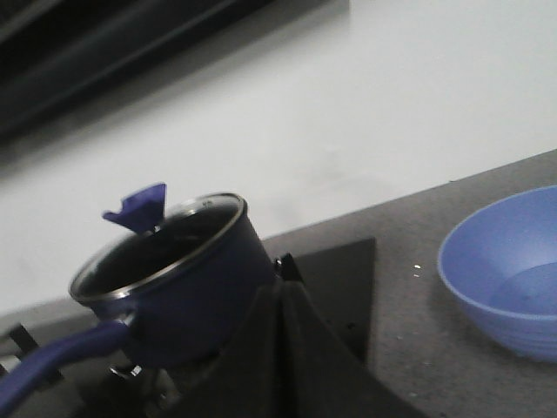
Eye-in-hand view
fingertip-to-blue bowl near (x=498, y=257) distance: 30 cm
